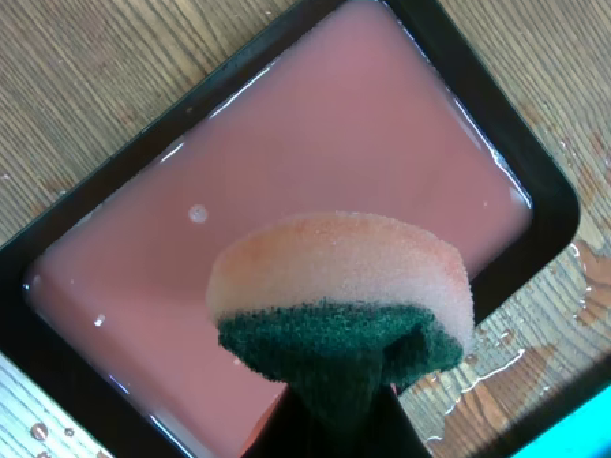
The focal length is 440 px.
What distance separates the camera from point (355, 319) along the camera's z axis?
6.9 centimetres

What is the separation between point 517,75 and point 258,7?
160mm

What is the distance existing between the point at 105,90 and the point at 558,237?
0.861ft

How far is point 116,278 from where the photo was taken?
0.250 metres

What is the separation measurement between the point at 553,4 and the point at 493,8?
0.040 m

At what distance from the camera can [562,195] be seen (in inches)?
9.19

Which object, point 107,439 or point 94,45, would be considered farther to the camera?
point 94,45

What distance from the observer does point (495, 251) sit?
26.4 cm

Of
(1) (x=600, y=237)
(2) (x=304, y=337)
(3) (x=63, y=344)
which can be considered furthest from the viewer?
(1) (x=600, y=237)

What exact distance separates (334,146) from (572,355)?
0.208m

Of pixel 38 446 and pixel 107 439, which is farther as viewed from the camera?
pixel 38 446

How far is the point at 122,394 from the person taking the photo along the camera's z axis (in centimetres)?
25.3

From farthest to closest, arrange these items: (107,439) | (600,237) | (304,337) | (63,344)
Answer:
(600,237) > (63,344) > (107,439) > (304,337)

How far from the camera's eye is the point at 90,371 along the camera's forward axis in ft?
0.813

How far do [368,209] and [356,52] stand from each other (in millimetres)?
89

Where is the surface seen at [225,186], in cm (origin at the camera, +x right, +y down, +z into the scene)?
(-4.4, -2.4, 25.0)

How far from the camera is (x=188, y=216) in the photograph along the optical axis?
25.0 cm

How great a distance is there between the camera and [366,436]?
0.062 m

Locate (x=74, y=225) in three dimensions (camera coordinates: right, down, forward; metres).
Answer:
(-0.122, -0.002, 0.242)

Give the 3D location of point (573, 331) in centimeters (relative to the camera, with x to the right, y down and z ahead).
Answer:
(17.7, 6.8, 27.9)

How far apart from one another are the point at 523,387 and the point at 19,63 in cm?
35.3

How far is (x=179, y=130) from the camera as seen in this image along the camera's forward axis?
0.770 feet

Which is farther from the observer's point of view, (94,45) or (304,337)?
(94,45)
